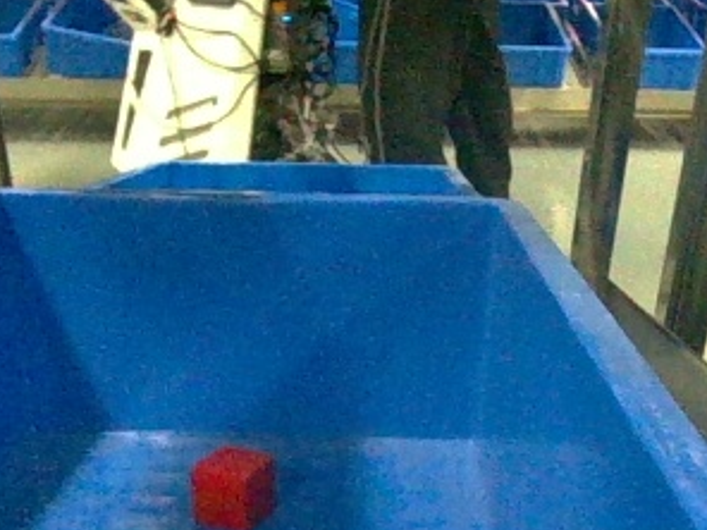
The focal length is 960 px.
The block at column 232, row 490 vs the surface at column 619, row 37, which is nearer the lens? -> block at column 232, row 490
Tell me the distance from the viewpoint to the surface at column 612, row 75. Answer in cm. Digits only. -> 100.4
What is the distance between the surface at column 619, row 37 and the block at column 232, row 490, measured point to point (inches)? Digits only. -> 26.5
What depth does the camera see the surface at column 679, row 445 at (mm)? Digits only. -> 255
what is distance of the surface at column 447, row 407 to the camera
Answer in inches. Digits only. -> 25.8
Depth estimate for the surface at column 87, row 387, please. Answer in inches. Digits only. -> 26.3
